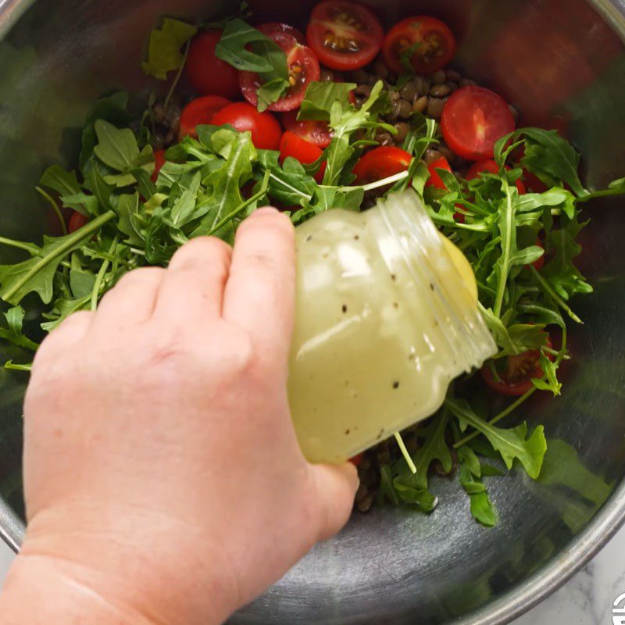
So how much further back is the arugula stem at <504, 252> than the jar neck threads at <435, 280>, then?
(A) 90 millimeters
(B) 57 millimeters
(A)
Depth estimate for the arugula leaf at <506, 438>, please.
(A) 856 millimeters
(B) 440 millimeters
(C) 1664 millimeters
(B)
Estimate the camera's range to the glass jar at <377, 325>.
(A) 681 millimeters
(B) 996 millimeters
(C) 466 millimeters
(D) 319 millimeters
(D)
How far is the arugula stem at <504, 252> located from the jar neck threads at <435, 280>?
(A) 99 millimeters
(B) 54 millimeters
(C) 182 millimeters
(A)
Could you tell me how far apart the glass jar at <377, 325> and the arugula leaf at <506, 438> really are?
(A) 59 millimeters
(B) 94 millimeters
(C) 38 millimeters
(D) 148 millimeters
(D)
How far do you reckon the cherry tomato half at <296, 73> is from pixel <232, 50>?
(A) 115 millimeters
(B) 63 millimeters
(C) 19 millimeters
(D) 34 millimeters
(D)
What is the direct line distance between pixel <338, 452> and pixel <150, 491>?
(A) 37 millimeters
(B) 70 millimeters
(B)
Does the camera see pixel <150, 491> at a greater distance than the cherry tomato half at <296, 73>?
(A) Yes
(B) No
(B)
